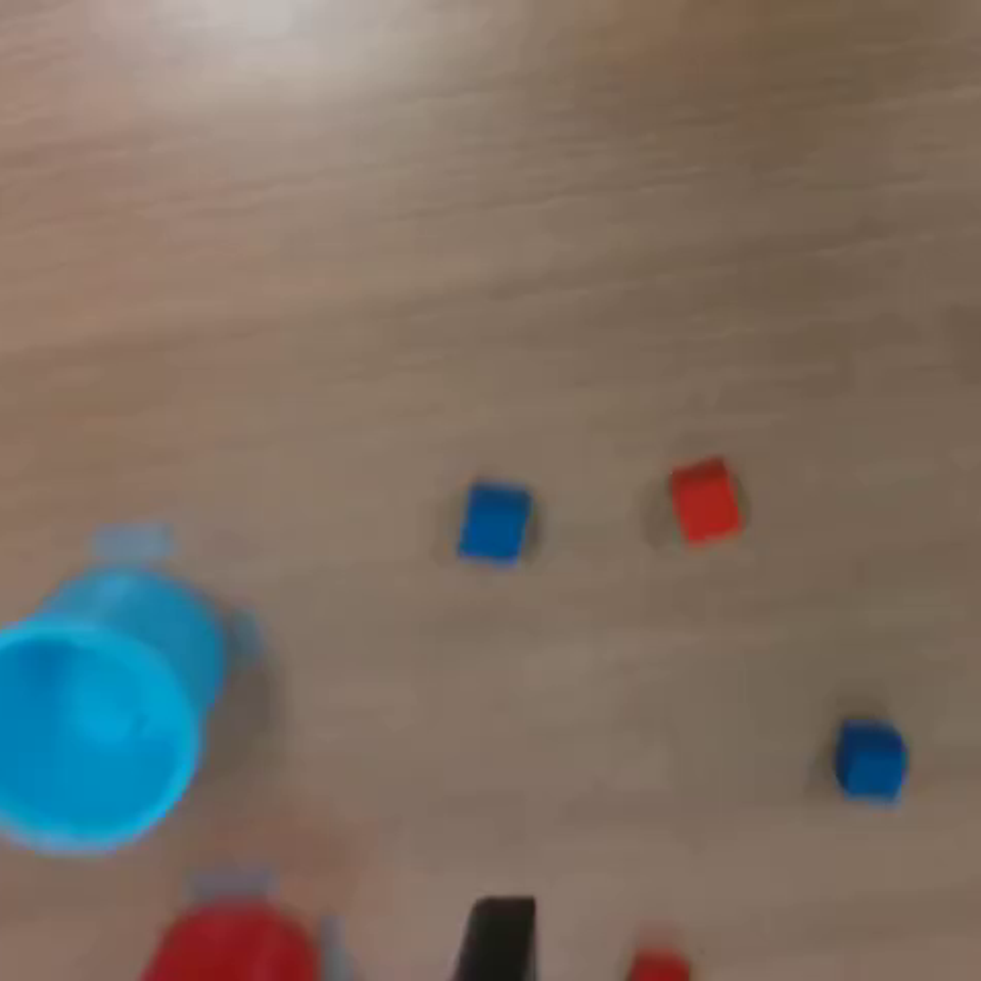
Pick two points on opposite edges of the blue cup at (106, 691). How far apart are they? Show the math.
Real size ~ 11.9 cm
Edges: (106, 567), (106, 849)
Apparent size = 849 - 567 = 282 px
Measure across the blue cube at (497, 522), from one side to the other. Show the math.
Real size ~ 2.7 cm
Edges: (466, 516), (528, 529)
Apparent size = sqrt((528 - 466)**2 + (529 - 516)**2) = 63 px
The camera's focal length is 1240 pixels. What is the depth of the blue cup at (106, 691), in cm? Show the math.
Distance = focal length * real size / apparent size = 1240 * 11.9 / 282 = 52.3 cm
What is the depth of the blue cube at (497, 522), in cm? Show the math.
Distance = focal length * real size / apparent size = 1240 * 2.7 / 63 = 53.1 cm
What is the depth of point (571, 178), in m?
0.508
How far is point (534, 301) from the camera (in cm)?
52.4
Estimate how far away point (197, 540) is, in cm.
55.4
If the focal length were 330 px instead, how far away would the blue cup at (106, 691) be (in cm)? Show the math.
Distance = focal length * real size / apparent size = 330 * 11.9 / 282 = 13.9 cm
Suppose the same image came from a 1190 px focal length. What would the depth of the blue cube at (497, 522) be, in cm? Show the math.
Distance = focal length * real size / apparent size = 1190 * 2.7 / 63 = 51.0 cm
